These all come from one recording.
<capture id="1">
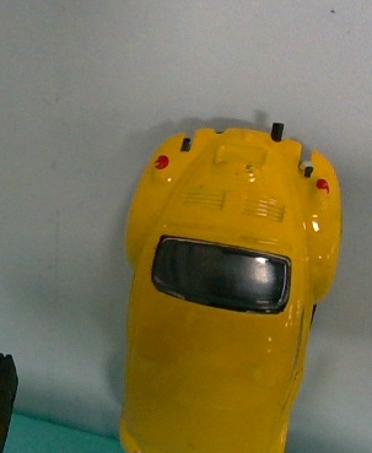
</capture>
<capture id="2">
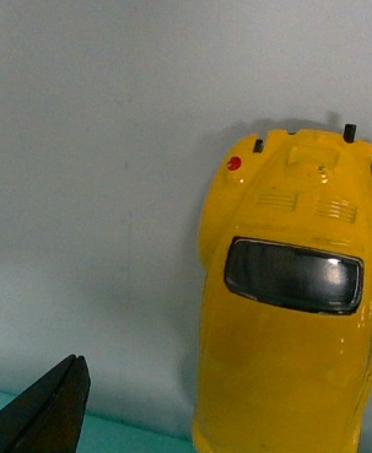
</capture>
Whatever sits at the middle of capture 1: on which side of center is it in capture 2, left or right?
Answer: Right
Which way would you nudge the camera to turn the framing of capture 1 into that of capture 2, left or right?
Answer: Left
